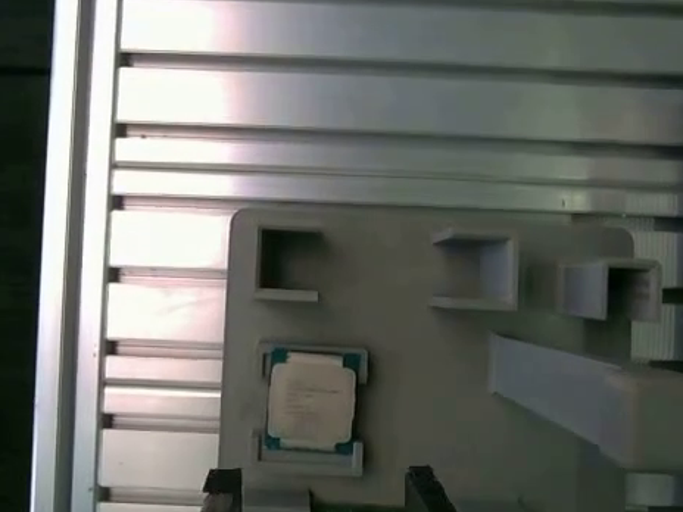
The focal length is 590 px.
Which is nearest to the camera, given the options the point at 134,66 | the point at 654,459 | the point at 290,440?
the point at 654,459

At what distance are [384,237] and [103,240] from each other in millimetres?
153

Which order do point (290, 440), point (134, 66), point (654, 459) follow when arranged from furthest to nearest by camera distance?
point (134, 66) > point (290, 440) > point (654, 459)

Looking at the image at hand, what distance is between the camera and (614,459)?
0.604 ft

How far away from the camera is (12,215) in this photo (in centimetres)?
111.7

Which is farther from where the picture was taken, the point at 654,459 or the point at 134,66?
the point at 134,66

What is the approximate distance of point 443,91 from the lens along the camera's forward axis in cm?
32.9

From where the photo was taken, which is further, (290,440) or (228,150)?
(228,150)

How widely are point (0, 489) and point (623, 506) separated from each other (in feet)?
3.83

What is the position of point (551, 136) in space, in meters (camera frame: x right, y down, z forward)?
(0.115, -0.066, 0.333)

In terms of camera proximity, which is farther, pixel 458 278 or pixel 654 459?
pixel 458 278

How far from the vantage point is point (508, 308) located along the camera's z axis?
0.28m

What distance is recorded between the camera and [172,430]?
1.014 ft

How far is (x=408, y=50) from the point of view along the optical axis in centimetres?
32.8

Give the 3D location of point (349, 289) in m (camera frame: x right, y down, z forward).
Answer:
(0.004, 0.018, 0.313)

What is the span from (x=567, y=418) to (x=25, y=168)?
117.1 centimetres

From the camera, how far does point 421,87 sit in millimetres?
328

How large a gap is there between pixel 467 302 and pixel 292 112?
13.9 cm

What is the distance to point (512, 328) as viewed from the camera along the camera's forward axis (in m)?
0.32

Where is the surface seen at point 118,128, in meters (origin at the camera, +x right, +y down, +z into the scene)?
(-0.123, -0.071, 0.314)

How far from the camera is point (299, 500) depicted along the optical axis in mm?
292

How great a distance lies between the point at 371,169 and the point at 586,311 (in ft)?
0.43

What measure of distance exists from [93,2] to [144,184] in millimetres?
108
